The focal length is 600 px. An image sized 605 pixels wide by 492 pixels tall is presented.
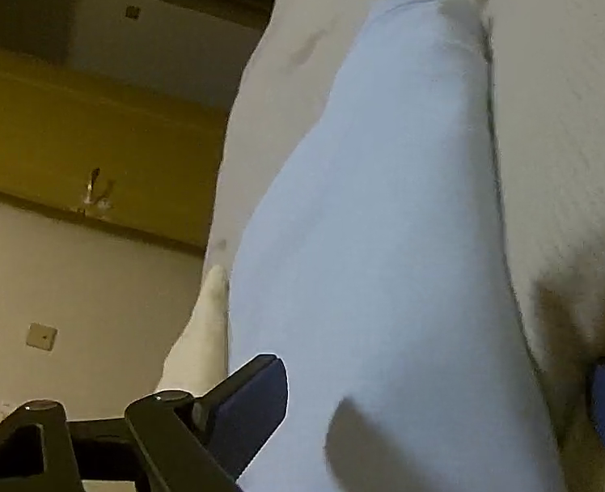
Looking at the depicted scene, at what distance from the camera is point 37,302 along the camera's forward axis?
186.0cm

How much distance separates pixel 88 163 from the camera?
7.020 ft

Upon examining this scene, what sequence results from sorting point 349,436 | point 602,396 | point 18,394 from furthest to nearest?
point 18,394
point 349,436
point 602,396

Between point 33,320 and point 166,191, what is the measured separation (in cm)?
66.0

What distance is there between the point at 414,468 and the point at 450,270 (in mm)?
56

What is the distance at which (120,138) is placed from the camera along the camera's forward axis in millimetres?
2224

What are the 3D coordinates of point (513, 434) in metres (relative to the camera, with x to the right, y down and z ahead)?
(0.050, 0.047, 0.137)

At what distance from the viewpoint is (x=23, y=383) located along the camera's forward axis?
1.69 metres

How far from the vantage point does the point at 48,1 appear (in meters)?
2.67

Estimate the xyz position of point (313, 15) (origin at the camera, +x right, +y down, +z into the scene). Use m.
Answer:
(0.005, -0.262, 0.663)

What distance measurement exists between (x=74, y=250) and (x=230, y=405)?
204.3 cm

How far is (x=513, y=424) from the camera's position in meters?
0.14

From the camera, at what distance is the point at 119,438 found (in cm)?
9.1

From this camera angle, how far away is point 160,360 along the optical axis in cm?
185.7

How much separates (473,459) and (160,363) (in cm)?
181.2

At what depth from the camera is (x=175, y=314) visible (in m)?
1.96

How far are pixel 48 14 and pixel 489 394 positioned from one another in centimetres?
316.0

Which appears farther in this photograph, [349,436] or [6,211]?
[6,211]

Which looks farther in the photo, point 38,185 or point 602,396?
point 38,185

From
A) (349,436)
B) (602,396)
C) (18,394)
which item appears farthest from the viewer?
(18,394)

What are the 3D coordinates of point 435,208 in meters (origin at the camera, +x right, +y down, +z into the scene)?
(0.041, -0.012, 0.183)

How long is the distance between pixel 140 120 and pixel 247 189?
5.560 ft
